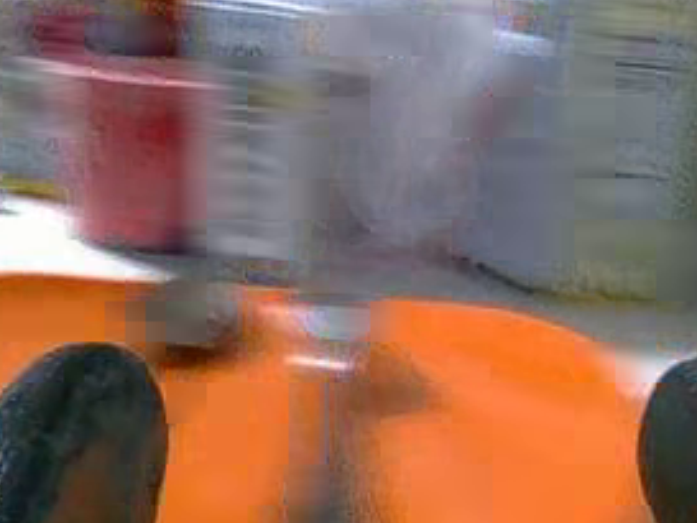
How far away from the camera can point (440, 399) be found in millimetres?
312

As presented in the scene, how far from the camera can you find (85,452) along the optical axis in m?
0.08

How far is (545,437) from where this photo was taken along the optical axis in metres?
0.28

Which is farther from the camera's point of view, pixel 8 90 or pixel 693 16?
pixel 8 90

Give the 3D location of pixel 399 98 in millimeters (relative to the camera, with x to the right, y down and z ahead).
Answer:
(21, -68, 442)

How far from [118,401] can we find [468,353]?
0.26 m

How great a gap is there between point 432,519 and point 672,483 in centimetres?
14.6

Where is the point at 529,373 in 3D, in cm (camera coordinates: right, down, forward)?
(5.6, 3.5, 32.1)

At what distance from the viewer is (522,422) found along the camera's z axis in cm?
29.2

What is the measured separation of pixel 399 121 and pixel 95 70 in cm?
13.8

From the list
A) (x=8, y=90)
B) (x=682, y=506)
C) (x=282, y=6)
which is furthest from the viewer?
(x=8, y=90)

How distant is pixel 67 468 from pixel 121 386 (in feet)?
0.06

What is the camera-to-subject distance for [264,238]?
1.457 ft

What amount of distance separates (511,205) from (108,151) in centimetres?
18.5

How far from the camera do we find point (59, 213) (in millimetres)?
566

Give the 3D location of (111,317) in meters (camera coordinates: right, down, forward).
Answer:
(-0.081, 0.020, 0.352)

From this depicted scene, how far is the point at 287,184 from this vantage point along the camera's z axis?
0.43m

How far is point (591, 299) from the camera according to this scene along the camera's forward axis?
1.517ft

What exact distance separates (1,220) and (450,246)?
23.2cm

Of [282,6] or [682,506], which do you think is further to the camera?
[282,6]

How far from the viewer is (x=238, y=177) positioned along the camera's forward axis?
442 millimetres

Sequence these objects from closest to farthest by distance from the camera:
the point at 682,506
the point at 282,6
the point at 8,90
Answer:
the point at 682,506 → the point at 282,6 → the point at 8,90
